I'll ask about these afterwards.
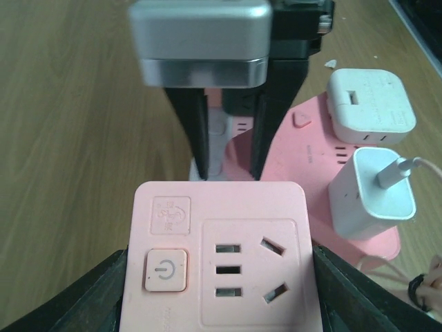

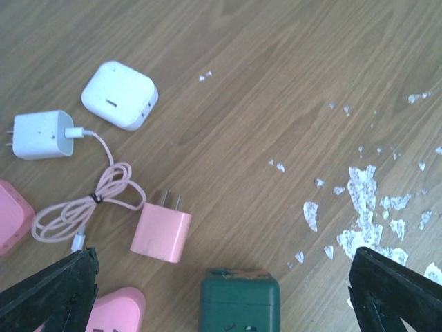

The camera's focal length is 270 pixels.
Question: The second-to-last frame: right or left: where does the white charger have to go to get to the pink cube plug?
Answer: left

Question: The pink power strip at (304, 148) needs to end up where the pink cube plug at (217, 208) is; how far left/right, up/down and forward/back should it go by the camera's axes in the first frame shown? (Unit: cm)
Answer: left by 6.4, down by 2.9, back by 11.3

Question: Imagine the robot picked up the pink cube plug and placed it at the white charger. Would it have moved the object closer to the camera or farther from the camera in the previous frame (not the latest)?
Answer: farther

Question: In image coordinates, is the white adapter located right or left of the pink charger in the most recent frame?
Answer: right

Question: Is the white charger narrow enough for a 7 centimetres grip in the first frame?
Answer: Yes.

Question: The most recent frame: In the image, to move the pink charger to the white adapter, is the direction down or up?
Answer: up

